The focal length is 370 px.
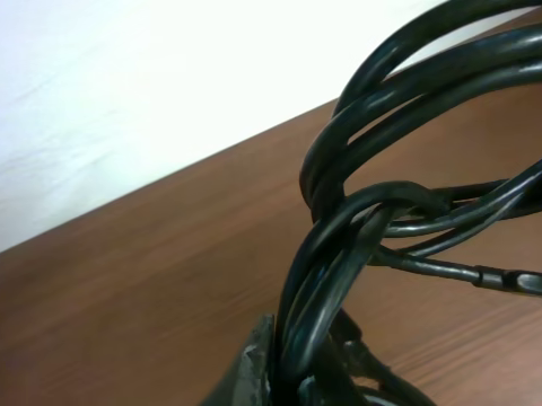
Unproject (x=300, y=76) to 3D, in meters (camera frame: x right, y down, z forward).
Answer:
(0.045, -0.189, 0.544)

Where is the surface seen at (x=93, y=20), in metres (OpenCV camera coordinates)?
(-0.180, -0.185, 0.382)

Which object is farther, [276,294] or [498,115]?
[498,115]

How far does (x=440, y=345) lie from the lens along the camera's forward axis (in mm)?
394

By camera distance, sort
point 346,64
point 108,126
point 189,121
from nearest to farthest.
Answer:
point 108,126 < point 189,121 < point 346,64

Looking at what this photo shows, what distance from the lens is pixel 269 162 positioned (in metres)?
0.56

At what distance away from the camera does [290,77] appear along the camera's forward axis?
53.8 cm

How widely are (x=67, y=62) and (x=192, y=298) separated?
30.6 centimetres

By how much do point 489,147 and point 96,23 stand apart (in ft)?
1.71

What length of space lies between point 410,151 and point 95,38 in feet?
1.39

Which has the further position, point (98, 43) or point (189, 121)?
point (189, 121)

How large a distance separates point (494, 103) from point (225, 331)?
0.52 meters

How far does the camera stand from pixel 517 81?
7.5 centimetres

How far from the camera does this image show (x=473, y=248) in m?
0.44

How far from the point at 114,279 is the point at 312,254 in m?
0.49

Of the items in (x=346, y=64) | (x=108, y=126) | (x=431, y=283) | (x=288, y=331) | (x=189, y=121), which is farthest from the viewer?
(x=346, y=64)

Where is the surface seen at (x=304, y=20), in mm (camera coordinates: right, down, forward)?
(44, -237, 474)

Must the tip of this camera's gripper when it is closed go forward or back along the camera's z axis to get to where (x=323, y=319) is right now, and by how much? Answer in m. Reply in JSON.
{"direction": "back", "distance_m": 0.020}

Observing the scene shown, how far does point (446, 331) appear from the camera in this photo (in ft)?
1.31

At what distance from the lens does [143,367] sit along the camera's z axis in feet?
1.47

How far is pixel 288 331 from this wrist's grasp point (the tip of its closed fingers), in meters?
0.02

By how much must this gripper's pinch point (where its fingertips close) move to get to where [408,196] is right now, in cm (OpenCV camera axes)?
(3.1, -3.6, 0.1)

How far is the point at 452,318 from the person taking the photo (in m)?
0.41

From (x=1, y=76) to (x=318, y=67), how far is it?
1.265 ft

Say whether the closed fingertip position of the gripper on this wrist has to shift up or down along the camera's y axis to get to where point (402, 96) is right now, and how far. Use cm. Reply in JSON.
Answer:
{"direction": "up", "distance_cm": 5.7}

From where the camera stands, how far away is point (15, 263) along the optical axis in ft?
1.82

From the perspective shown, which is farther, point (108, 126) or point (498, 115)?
point (498, 115)
